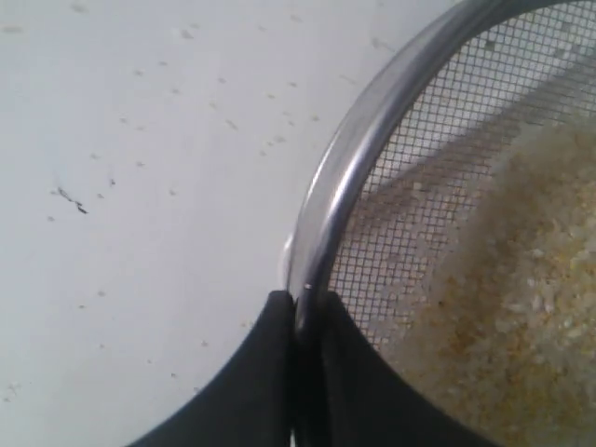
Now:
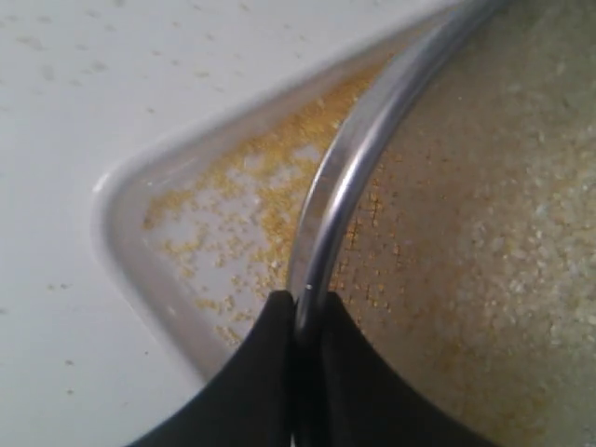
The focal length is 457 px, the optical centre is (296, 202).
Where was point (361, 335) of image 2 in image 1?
on the gripper
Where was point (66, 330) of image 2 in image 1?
hidden
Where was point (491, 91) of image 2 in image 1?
out of view
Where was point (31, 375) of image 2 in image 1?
hidden
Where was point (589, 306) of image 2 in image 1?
out of view
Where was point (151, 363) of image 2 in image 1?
hidden
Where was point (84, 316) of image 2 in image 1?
hidden
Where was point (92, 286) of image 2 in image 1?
hidden
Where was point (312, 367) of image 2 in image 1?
on the gripper
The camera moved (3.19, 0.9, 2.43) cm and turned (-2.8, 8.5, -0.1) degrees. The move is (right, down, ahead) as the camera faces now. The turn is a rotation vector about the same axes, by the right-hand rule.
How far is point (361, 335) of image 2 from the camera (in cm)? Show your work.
Match in image 1: it moves with the camera, so can't triangulate
Estimated depth ≈ 9.2 cm
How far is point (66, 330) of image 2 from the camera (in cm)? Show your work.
Match in image 1: hidden, so can't triangulate
Estimated depth ≈ 17.2 cm
